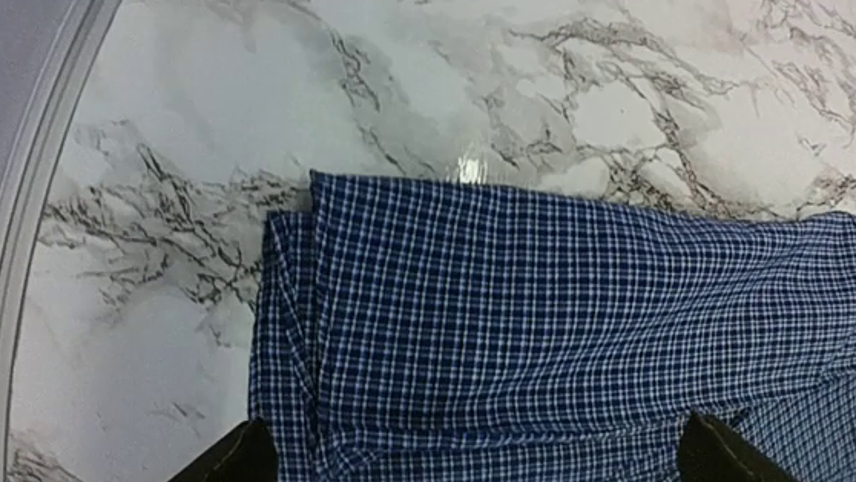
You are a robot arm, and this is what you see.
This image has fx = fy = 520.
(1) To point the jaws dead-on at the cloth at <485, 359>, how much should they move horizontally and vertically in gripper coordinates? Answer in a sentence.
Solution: In the gripper's own frame, pointing the fingers straight at the cloth at <485, 359> calls for a shift of 0.4 cm to the right and 5.9 cm down.
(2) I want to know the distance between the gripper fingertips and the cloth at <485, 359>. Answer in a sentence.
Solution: Measured from the fingertips, the cloth at <485, 359> is 10.7 cm away.
